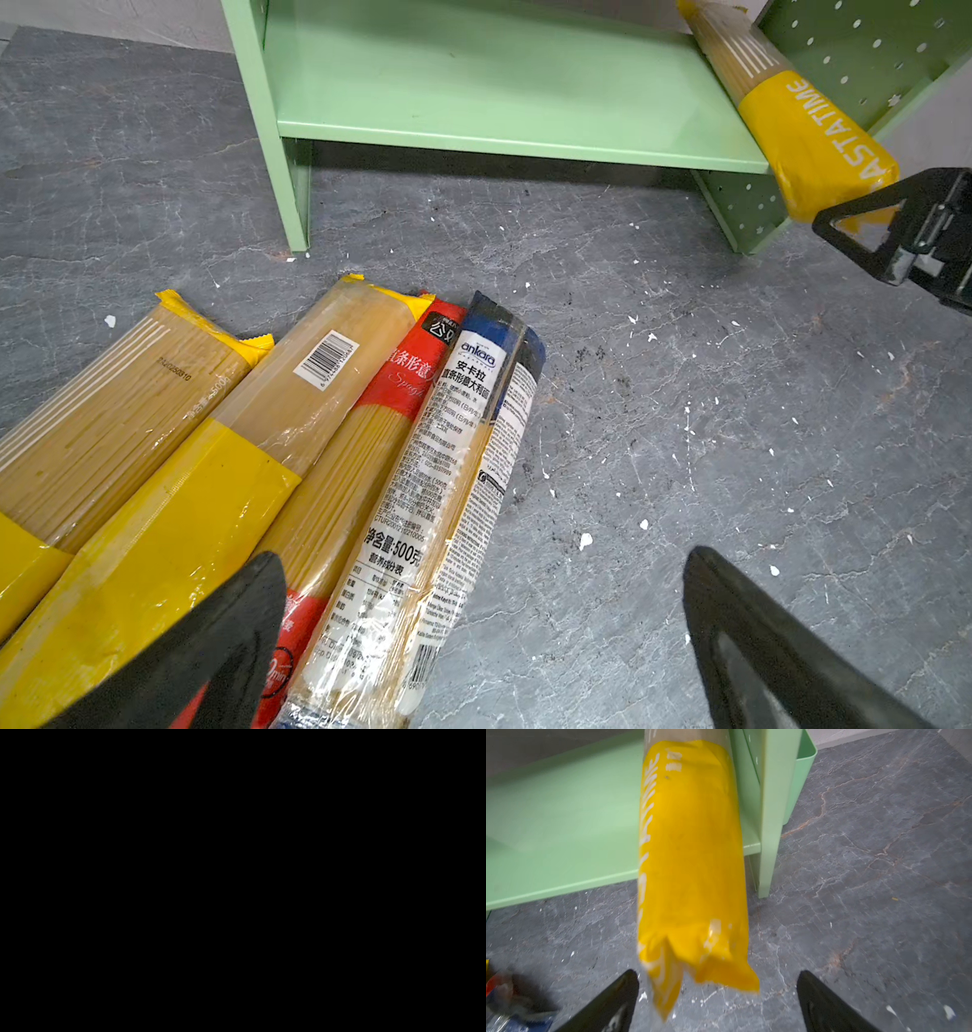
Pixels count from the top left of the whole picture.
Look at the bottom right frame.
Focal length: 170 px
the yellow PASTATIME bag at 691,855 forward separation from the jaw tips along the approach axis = 0.013 meters.
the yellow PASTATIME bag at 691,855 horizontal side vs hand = Left.
